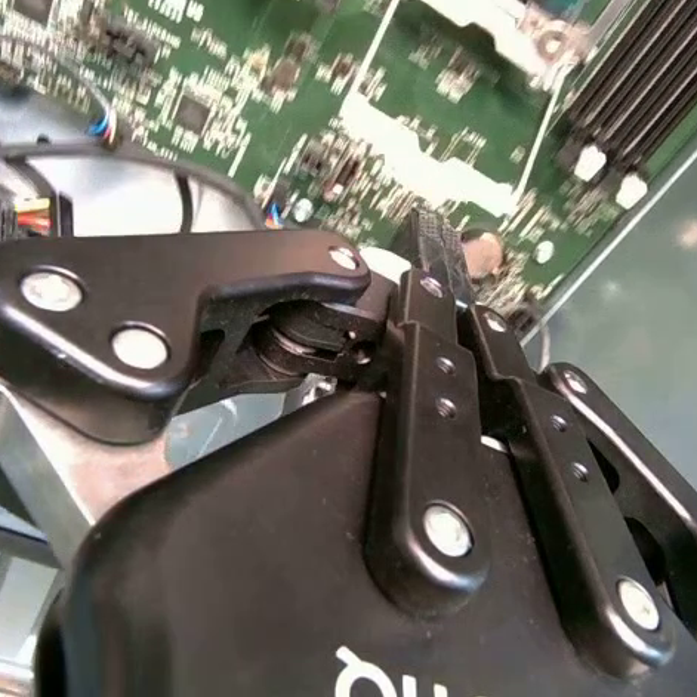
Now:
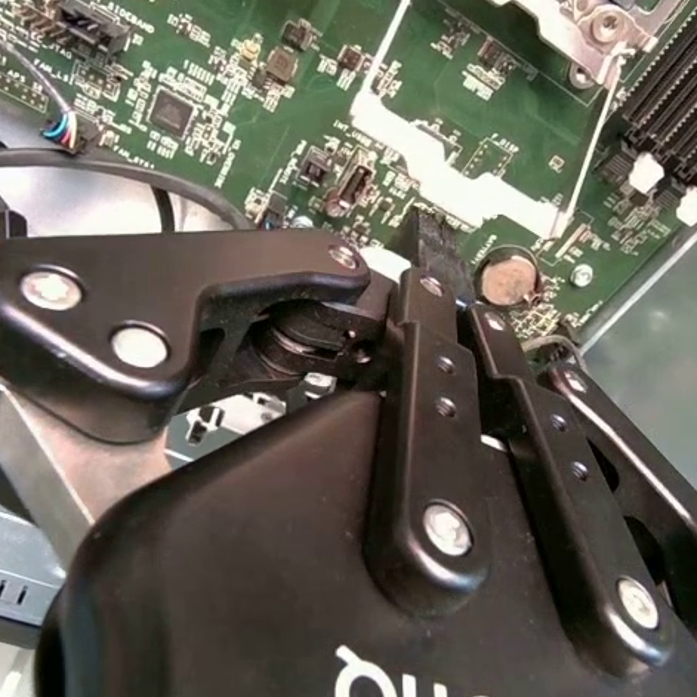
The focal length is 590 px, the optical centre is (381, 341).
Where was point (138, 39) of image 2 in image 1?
[166, 53]
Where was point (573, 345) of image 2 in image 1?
[537, 314]
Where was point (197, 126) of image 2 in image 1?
[214, 124]
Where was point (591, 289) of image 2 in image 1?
[551, 265]
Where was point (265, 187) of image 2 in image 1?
[271, 175]
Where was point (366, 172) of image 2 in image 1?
[355, 163]
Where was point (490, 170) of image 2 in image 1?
[463, 159]
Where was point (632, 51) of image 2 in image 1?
[576, 61]
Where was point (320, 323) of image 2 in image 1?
moved
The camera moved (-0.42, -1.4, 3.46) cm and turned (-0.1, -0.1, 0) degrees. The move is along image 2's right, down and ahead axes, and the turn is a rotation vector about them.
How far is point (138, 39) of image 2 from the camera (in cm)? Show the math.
In image 1: (166, 53)
Lens distortion: small
Corrected for the turn = (166, 53) rotated by (0.1, 0.1, 0) degrees = (167, 52)
Parallax in x = 167 - 138 = 29 px
Pixels from centre = 167 - 381 = -214 px
Depth = (focal length * move right - pixels from centre * move ahead) / parallax = (590 * (-0.42) - (-214) * 3.46) / 29 = (-247.8 - (-740.44)) / 29 = 492.64 / 29 = 17.0 cm
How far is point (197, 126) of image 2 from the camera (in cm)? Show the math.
In image 1: (214, 124)
Lens distortion: small
Corrected for the turn = (214, 124) rotated by (0.1, 0.1, 0) degrees = (215, 123)
Parallax in x = 215 - 197 = 18 px
Pixels from centre = 215 - 381 = -166 px
Depth = (focal length * move right - pixels from centre * move ahead) / parallax = (590 * (-0.42) - (-166) * 3.46) / 18 = (-247.8 - (-574.36)) / 18 = 326.56 / 18 = 18.1 cm
